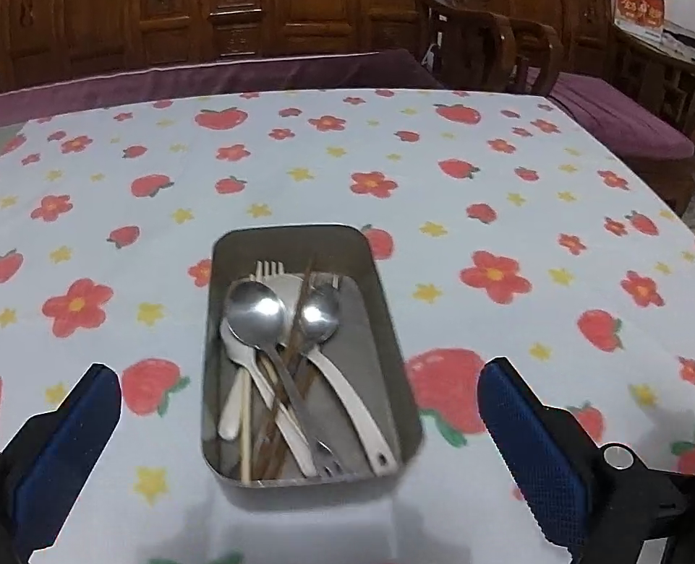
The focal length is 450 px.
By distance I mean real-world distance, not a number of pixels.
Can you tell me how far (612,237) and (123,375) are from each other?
53.0 centimetres

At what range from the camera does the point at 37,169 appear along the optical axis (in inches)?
19.67

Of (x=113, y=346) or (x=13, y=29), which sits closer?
(x=113, y=346)

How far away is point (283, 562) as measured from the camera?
22.1cm

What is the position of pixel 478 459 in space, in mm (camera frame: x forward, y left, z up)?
(278, -91, -122)

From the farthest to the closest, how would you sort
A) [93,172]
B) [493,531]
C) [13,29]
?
[13,29], [93,172], [493,531]

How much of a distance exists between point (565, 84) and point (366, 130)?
0.999 meters

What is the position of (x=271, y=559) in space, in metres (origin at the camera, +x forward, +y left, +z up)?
(0.222, 0.039, -0.164)

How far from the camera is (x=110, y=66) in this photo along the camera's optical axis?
3.652 ft

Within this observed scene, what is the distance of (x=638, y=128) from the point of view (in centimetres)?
97.6

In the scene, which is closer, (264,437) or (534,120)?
(264,437)

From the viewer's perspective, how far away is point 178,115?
62.1cm

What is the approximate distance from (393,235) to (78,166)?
42.7 centimetres

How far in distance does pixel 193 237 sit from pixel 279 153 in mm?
188

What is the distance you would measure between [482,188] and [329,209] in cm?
19.6

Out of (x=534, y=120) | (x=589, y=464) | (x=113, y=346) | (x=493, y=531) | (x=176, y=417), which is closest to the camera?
(x=589, y=464)

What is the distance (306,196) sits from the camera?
48.0cm

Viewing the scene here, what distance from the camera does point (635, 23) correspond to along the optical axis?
4.213 feet

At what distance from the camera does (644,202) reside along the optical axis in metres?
0.535

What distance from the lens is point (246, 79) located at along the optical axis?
1.045 m

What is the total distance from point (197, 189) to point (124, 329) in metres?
0.209

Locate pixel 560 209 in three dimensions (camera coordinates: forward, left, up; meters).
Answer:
(0.502, -0.265, 0.084)

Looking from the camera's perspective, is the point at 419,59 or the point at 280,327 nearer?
the point at 280,327
